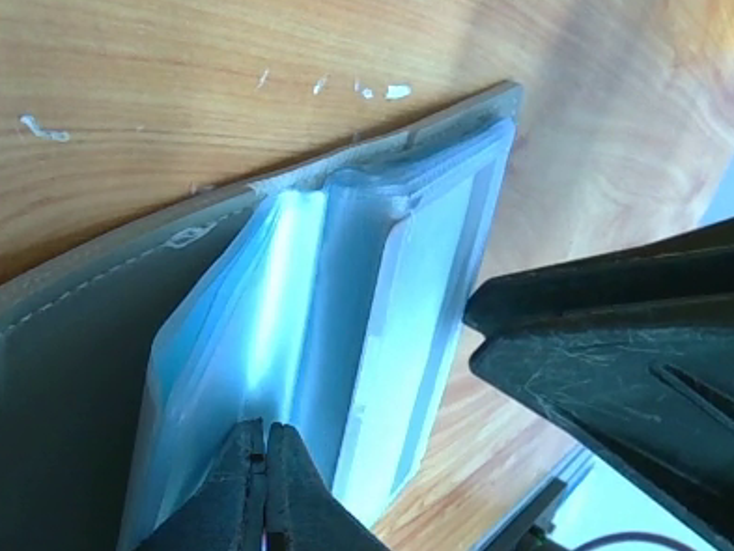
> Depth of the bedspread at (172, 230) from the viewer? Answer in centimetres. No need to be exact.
not in this picture
> Is pixel (279, 312) out past 9 centimetres from the camera? Answer yes or no.
yes
> Where in the image can you see the grey cover?
(25, 426)
> which one closer to camera, pixel (284, 473) or pixel (522, 129)?
pixel (284, 473)
